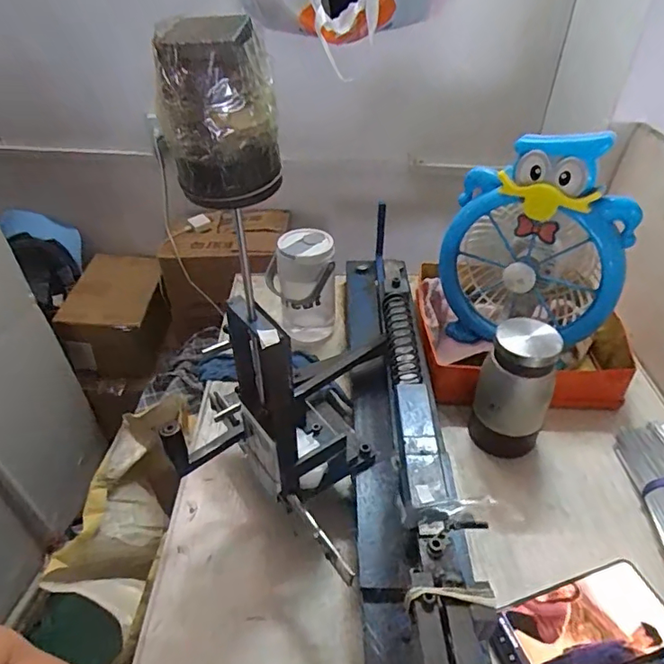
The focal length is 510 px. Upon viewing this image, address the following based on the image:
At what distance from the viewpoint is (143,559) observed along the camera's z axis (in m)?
0.733

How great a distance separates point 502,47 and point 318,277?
0.735 metres

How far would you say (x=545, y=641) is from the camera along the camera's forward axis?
0.443 m

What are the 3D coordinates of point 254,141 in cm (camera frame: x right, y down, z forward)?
(-4.1, -10.0, 26.9)

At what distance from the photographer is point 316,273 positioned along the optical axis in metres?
0.695

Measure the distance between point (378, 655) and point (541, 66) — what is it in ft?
3.739

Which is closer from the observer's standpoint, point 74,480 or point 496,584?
point 496,584

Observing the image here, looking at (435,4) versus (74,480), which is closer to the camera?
(435,4)

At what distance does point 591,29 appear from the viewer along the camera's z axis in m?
1.003

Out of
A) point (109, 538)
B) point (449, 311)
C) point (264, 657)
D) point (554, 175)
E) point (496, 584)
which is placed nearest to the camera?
point (264, 657)

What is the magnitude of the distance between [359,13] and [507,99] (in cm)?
47.9

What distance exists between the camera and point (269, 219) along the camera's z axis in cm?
127.0

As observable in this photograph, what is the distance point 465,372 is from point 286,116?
66.3 cm

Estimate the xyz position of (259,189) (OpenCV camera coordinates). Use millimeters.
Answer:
(-41, -80, 286)

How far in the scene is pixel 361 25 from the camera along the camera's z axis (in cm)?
82.6

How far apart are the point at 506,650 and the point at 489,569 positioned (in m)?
0.077

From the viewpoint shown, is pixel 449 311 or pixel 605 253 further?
pixel 449 311

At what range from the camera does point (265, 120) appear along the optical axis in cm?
26.9

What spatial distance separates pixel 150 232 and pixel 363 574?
137.2 centimetres

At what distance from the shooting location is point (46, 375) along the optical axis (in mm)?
1118

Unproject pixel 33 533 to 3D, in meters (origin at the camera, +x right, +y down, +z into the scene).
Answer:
(-0.599, 0.406, 1.027)

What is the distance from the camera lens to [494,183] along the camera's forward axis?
0.665m

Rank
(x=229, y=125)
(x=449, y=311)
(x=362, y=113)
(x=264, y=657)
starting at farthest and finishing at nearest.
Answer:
(x=362, y=113) → (x=449, y=311) → (x=264, y=657) → (x=229, y=125)
